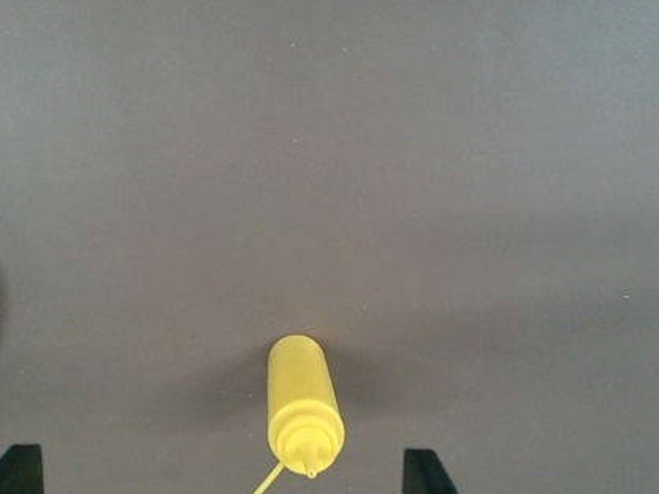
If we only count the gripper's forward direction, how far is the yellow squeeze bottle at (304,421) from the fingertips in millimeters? Around 204 mm
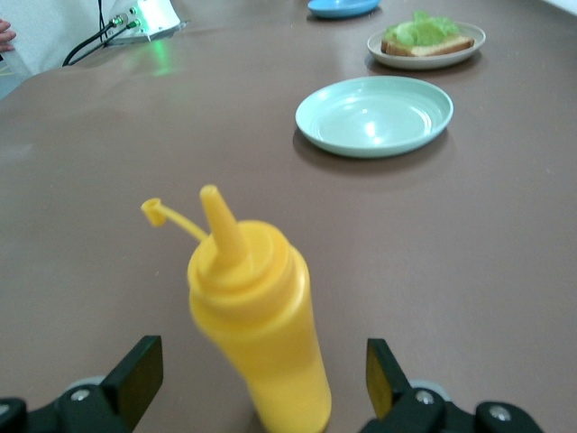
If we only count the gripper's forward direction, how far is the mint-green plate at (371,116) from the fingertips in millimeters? Around 328 mm
